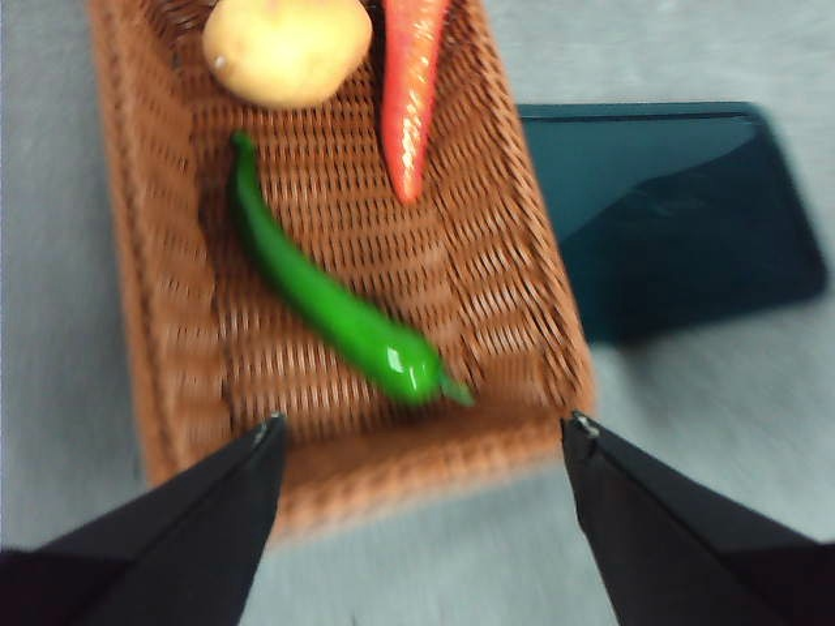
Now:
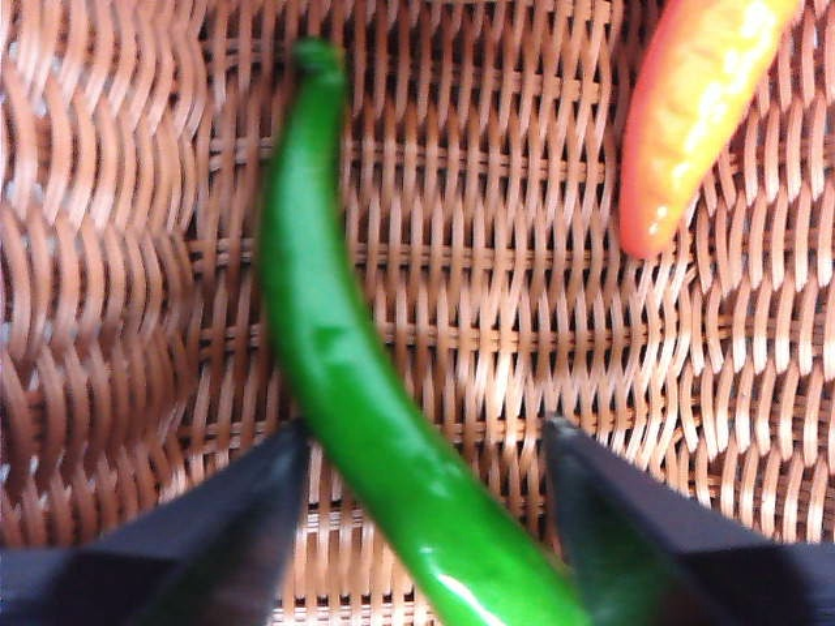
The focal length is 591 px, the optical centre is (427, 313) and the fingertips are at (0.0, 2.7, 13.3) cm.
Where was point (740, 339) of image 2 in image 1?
[459, 228]
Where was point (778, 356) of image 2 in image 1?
[476, 231]
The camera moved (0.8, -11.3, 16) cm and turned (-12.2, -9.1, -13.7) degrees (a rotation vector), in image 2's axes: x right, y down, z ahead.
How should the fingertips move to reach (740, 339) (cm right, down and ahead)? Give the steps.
Same point in image 1: (459, 228)
Lens distortion: small
Corrected for the turn = (459, 228) rotated by (12.2, 9.1, 13.7) degrees = (596, 113)
Parallax in y = 113 − 339 = -226 px
Pixels from centre = 113 − 313 = -200 px
Depth = (focal length × move down − pixels from centre × move ahead) ÷ parallax = (591 × (-11.3) − (-200) × 16) ÷ (-226) = (-6678.3 − (-3200)) ÷ (-226) = -3478.3 ÷ (-226) = 15.4 cm
Right of the camera = (x − centre x) × depth ÷ focal length = (740 − 427) × 15.4 ÷ 591 = 8.2 cm
Down from the camera = (y − centre y) × depth ÷ focal length = (339 − 313) × 15.4 ÷ 591 = 0.7 cm
From the fingertips = (right, down, depth) − fingertips = (8.2, 0.7, 15.4) − (0.0, 2.7, 13.3) = (8.2, -2.0, 2.1) cm
If I closed now, would that point be between the fingertips? no
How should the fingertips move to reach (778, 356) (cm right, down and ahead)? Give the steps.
Same point in image 1: (476, 231)
Lens distortion: small
Corrected for the turn = (476, 231) rotated by (12.2, 9.1, 13.7) degrees = (613, 121)
Parallax in y = 121 − 356 = -235 px
Pixels from centre = 121 − 313 = -192 px
Depth = (focal length × move down − pixels from centre × move ahead) ÷ parallax = (591 × (-11.3) − (-192) × 16) ÷ (-235) = (-6678.3 − (-3072)) ÷ (-235) = -3606.3 ÷ (-235) = 15.3 cm
Right of the camera = (x − centre x) × depth ÷ focal length = (778 − 427) × 15.3 ÷ 591 = 9.1 cm
Down from the camera = (y − centre y) × depth ÷ focal length = (356 − 313) × 15.3 ÷ 591 = 1.1 cm
From the fingertips = (right, down, depth) − fingertips = (9.1, 1.1, 15.3) − (0.0, 2.7, 13.3) = (9.1, -1.6, 2.0) cm
If I closed now, would that point be between the fingertips? no
